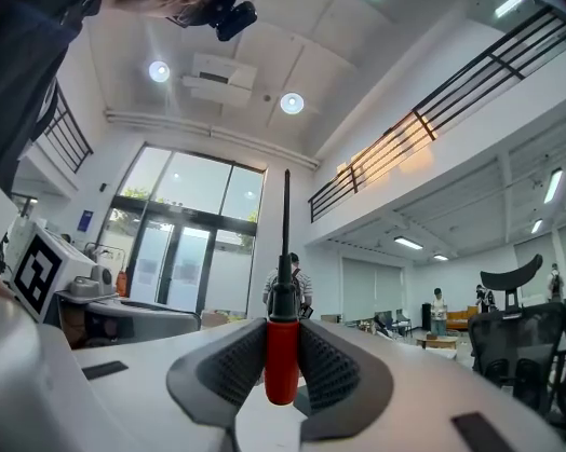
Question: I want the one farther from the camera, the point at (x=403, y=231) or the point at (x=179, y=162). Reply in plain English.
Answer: Given the point at (x=403, y=231) and the point at (x=179, y=162), the farther one from the lens is the point at (x=179, y=162).

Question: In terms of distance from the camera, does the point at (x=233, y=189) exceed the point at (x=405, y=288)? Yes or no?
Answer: No

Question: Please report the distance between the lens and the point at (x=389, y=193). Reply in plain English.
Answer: The z-distance from the camera to the point at (x=389, y=193) is 2.00 metres.

